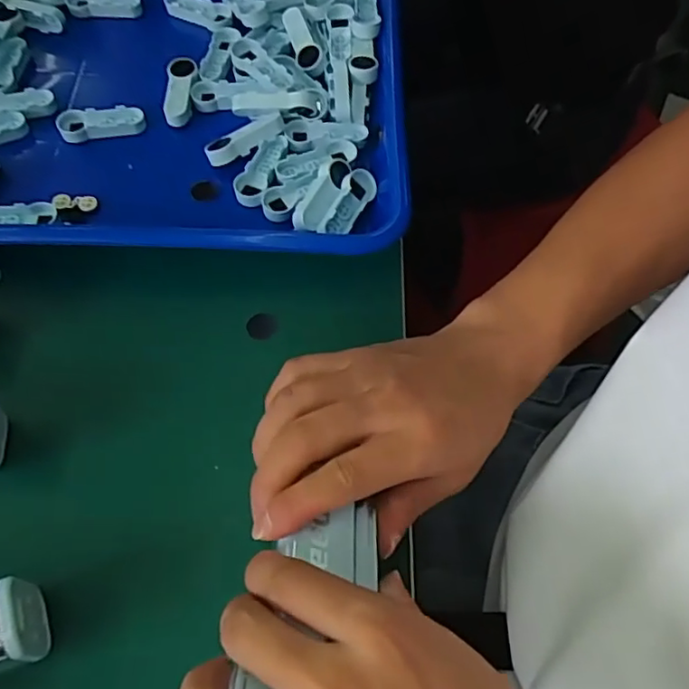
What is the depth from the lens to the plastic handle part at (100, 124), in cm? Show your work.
Edge pixels: (56, 127), (145, 120)
Actual size across the line of sight ≈ 5.4 cm
Apparent size = sqrt((145 - 56)^2 + (127 - 120)^2) = 89 px
Focal length ≈ 600 px
Depth = focal length * actual size / apparent size = 600 * 5.4 / 89 = 36.4 cm
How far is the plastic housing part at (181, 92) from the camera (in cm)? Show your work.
Edge pixels: (183, 57), (176, 128)
Actual size across the line of sight ≈ 4.5 cm
Apparent size = sqrt((183 - 176)^2 + (128 - 57)^2) = 71 px
Depth = focal length * actual size / apparent size = 600 * 4.5 / 71 = 38.0 cm
